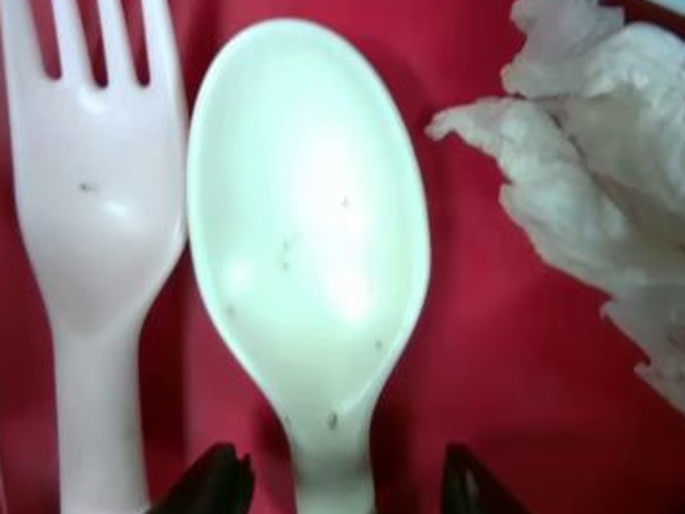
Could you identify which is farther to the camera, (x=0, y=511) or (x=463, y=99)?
(x=0, y=511)

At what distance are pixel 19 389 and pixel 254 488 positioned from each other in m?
0.04

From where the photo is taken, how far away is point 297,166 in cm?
8.4

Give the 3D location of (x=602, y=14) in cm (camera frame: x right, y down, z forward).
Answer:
(3.1, -2.9, 7.3)

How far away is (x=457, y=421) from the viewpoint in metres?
0.10

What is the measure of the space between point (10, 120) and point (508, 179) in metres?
0.07

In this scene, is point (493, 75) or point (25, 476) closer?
point (493, 75)

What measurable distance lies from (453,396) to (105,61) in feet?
0.24

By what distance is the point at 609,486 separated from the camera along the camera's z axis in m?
0.11

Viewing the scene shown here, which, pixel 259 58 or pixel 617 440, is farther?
pixel 617 440

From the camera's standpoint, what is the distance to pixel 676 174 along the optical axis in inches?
2.74

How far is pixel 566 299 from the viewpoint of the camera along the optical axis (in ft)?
0.32

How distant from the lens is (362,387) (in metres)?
0.09

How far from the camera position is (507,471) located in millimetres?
107

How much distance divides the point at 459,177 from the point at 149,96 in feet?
0.15

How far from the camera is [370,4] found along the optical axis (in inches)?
3.33

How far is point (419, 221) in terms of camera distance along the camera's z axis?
85mm

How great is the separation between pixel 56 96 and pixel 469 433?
0.270ft

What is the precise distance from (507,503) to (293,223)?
4.5 cm

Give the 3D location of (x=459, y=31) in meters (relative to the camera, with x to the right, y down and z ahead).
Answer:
(0.016, -0.031, 0.085)

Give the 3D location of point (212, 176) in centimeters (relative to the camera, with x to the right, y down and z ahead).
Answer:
(-1.8, -1.1, 8.4)
